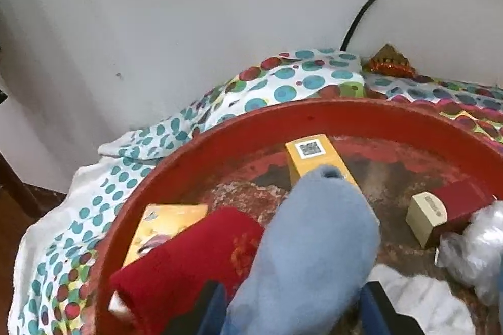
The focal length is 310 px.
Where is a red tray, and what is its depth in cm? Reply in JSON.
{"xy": [433, 150], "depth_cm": 25.8}
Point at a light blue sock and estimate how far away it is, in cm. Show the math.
Pixel: (315, 257)
Edge pixels: (254, 257), (343, 312)
Apparent size = sqrt((343 - 254)^2 + (312 - 257)^2) = 105 px
Actual size ≈ 4.2 cm
Distance = focal length * actual size / apparent size = 310 * 4.2 / 105 = 12.4 cm
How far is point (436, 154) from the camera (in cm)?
25.8
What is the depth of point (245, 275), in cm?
16.2
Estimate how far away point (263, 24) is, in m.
0.39
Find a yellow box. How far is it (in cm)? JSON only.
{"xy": [310, 152], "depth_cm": 20.4}
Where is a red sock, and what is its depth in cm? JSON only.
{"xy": [158, 287], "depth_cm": 12.0}
